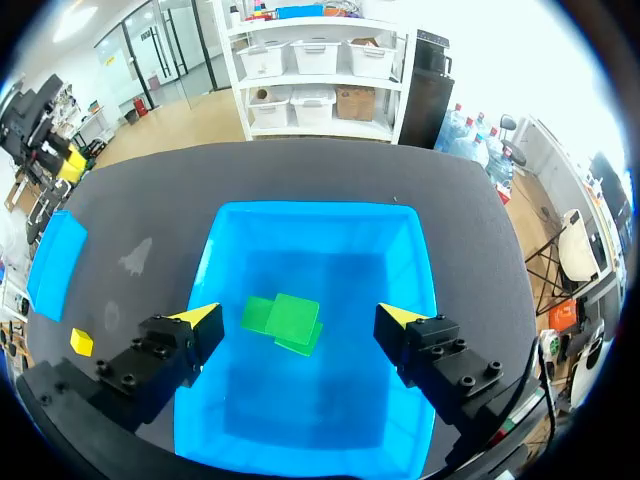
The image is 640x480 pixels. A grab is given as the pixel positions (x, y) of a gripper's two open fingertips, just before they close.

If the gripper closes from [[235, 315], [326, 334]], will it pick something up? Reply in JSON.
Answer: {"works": false, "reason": "blocked"}

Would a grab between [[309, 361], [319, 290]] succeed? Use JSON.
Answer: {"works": true}

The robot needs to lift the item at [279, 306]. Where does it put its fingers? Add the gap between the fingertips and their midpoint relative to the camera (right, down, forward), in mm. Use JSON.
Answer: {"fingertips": [[277, 288], [291, 355]], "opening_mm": 64, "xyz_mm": [-21, 78, 175]}

